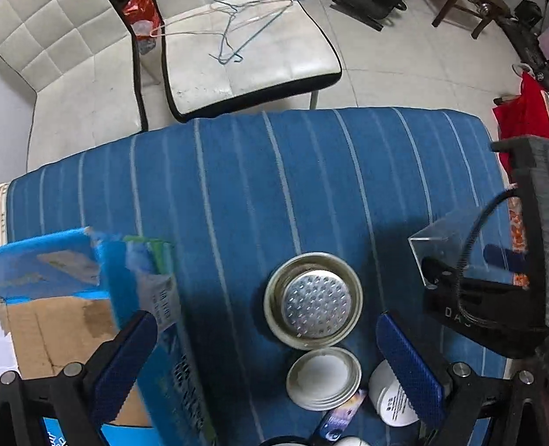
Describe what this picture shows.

A robot gripper is over a table with a striped blue cloth, which holds an open blue box, a round metal container with a perforated centre and some small round containers, with white padded chairs behind it.

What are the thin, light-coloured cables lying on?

A white padded chair seat

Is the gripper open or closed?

The gripper is open.

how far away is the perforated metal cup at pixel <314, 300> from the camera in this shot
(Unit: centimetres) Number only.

20.5

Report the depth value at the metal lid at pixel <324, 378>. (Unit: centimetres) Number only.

21.0

